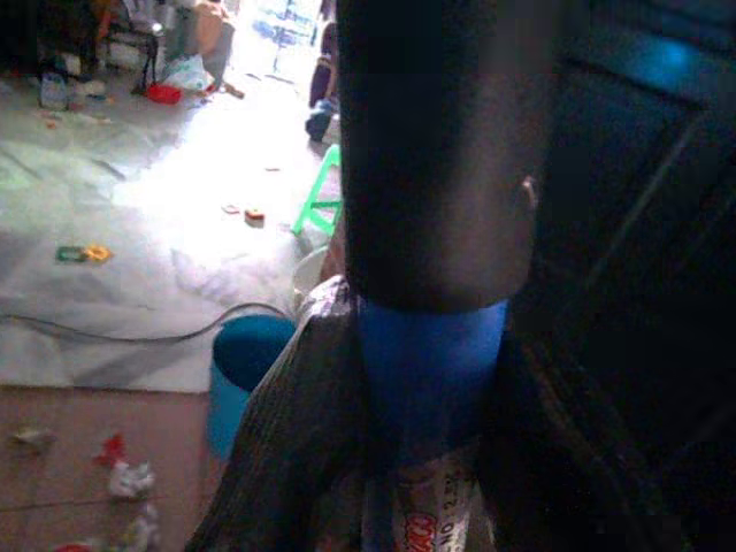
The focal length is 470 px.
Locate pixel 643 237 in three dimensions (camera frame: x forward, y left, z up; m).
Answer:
(0.896, -0.524, 0.057)

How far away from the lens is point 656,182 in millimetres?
866

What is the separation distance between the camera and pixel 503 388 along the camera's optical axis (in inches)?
2.73

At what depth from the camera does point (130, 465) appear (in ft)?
3.083

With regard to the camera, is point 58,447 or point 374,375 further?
point 58,447

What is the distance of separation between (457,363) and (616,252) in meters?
0.981

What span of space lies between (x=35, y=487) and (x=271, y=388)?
1.062m

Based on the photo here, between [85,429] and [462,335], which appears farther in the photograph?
[85,429]

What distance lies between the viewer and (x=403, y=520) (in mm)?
81

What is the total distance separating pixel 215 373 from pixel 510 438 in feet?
2.994

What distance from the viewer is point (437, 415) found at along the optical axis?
6.8cm

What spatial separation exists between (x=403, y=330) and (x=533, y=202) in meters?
0.023

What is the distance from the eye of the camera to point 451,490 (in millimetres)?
78

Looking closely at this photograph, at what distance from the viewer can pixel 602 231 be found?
3.029 feet

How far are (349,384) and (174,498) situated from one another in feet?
3.376

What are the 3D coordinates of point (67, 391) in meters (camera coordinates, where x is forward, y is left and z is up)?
(1.031, 0.663, -0.273)

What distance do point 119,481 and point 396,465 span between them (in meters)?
1.003

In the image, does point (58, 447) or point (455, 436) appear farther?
point (58, 447)

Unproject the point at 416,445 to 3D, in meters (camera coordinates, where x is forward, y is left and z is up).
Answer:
(0.071, -0.007, -0.027)

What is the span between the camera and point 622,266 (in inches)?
36.27

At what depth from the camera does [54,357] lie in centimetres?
109.4
